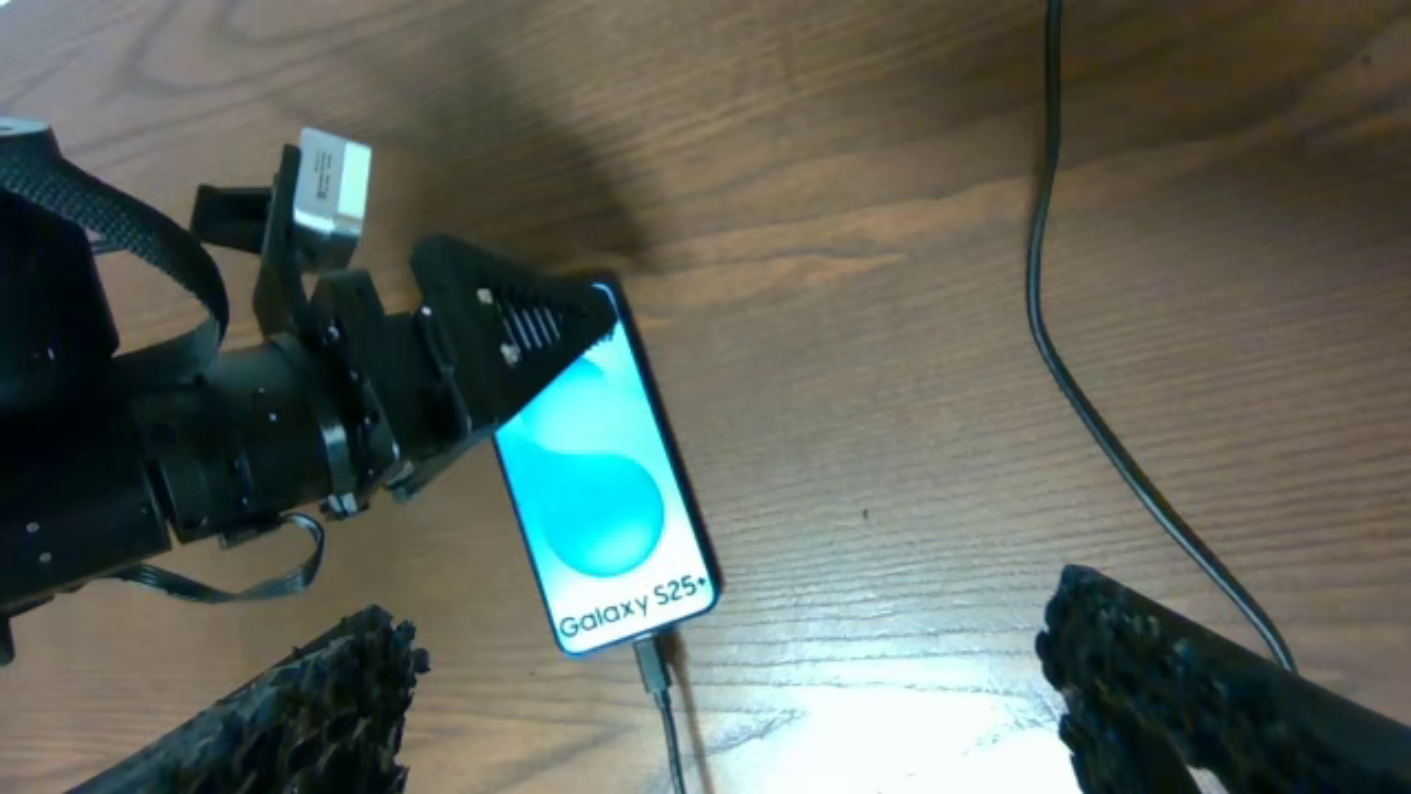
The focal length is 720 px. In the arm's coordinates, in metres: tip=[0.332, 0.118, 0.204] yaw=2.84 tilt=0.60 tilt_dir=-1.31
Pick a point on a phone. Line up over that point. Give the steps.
Phone: at (589, 459)
Going straight down, the gripper lands at: (878, 514)
Offset right in the picture ≈ -0.129 m
Offset up in the picture ≈ 0.021 m
Picture right, in the arm's axes = (cos(yaw), sin(yaw)) = (cos(2.84), sin(2.84)) = (-0.955, 0.297)
Picture up, in the arm's axes = (-sin(yaw), cos(yaw)) = (-0.297, -0.955)
Move = offset right × picture right + offset up × picture up = -0.129 × (-0.955, 0.297) + 0.021 × (-0.297, -0.955) = (0.117, -0.058) m
Target = tip + move = (0.332, 0.118) + (0.117, -0.058) = (0.449, 0.060) m
Distance to move = √(0.117² + (-0.058)²) = 0.131 m
Already lined up (within 0.02 m)? 0.131 ≥ 0.02, so no
